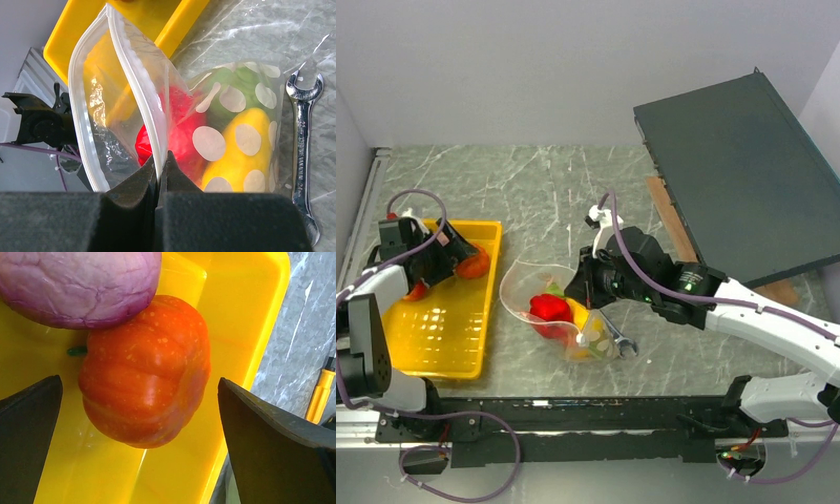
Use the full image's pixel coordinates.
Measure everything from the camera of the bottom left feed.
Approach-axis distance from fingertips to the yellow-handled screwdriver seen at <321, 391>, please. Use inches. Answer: 4.8
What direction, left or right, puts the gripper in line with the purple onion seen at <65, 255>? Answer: left
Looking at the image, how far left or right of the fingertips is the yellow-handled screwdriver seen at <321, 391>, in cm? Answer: right 24.5
